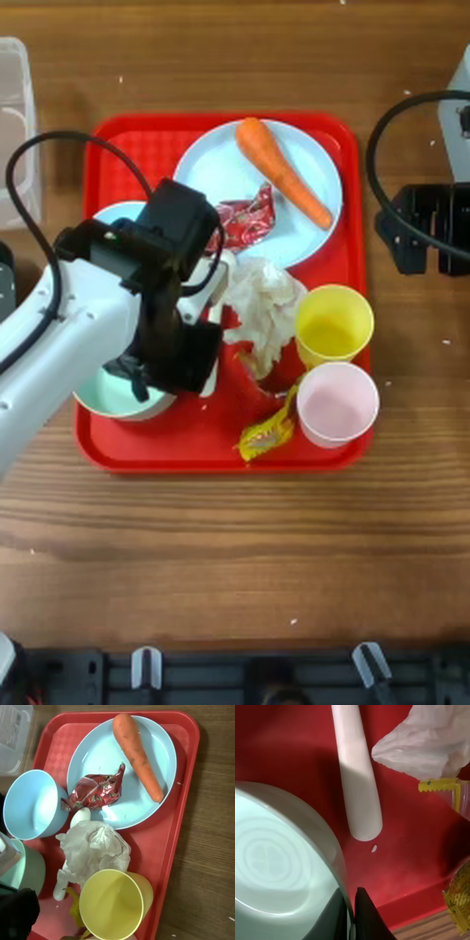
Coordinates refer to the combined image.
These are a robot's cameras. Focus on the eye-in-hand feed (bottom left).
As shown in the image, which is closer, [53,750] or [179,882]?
[179,882]

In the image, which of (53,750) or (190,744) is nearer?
(190,744)

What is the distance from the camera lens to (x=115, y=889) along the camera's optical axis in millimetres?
291

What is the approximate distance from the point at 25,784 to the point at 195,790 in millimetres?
285

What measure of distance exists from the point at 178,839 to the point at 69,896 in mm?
198

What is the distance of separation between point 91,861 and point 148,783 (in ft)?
0.446

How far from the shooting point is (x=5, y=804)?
0.382 metres

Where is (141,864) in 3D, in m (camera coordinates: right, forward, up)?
(0.035, 0.308, -0.060)

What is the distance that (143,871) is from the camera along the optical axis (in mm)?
305

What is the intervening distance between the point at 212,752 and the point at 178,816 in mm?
107

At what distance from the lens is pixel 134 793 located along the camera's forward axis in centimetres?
32.8

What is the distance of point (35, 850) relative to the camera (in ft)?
1.308

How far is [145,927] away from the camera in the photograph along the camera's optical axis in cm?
28.8

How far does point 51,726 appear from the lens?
1.388ft

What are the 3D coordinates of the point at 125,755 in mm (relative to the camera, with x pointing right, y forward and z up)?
(13, 323, 102)

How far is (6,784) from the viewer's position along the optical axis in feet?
1.531

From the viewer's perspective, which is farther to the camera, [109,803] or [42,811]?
[42,811]
